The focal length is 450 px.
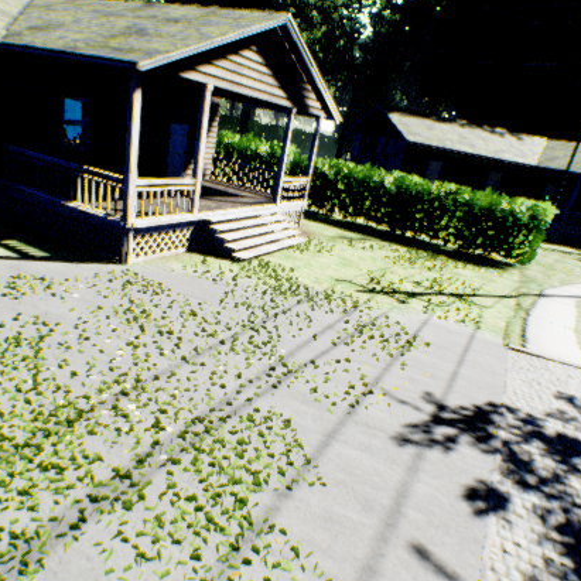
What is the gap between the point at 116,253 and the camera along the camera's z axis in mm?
11861

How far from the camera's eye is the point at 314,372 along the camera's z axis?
786 centimetres

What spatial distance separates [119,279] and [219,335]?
3388 mm

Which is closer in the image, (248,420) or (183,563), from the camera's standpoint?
(183,563)

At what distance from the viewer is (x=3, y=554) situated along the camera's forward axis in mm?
3682

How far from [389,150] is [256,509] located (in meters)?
32.8

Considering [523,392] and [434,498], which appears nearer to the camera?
[434,498]

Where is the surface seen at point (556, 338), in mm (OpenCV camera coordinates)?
(6770, 1258, 11766)

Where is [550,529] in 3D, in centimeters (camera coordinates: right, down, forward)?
(306, 283, 531)

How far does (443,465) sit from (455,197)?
1652cm

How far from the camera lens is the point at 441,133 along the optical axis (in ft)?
110

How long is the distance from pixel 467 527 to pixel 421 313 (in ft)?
24.1

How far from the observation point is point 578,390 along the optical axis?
9.10 m

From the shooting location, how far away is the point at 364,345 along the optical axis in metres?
9.33

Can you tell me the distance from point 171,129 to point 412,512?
1707 cm

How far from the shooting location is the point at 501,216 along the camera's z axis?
1974cm

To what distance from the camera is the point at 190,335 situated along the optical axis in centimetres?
826

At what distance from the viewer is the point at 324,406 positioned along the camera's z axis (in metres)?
6.90

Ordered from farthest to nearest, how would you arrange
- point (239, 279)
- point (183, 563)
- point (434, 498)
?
point (239, 279) > point (434, 498) > point (183, 563)

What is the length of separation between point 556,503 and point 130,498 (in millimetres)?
5213

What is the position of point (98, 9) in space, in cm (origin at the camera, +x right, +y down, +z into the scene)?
(-597, -867, 1424)

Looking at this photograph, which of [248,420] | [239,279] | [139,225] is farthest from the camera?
[239,279]
